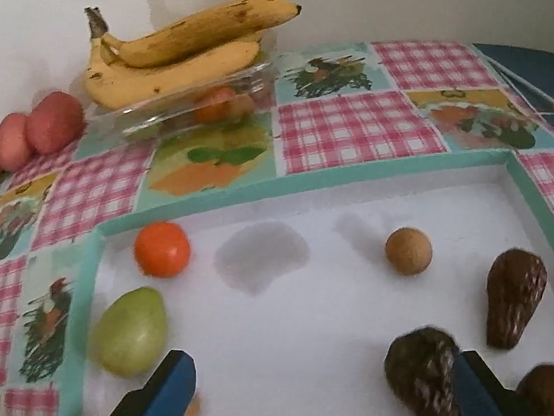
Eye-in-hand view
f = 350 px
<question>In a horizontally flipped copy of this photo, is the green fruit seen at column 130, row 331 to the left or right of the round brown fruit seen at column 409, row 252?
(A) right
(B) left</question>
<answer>A</answer>
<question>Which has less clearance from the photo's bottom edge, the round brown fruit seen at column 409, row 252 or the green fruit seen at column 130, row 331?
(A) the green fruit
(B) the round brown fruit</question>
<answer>A</answer>
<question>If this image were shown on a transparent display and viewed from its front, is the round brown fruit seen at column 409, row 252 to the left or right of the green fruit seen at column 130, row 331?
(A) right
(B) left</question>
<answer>A</answer>
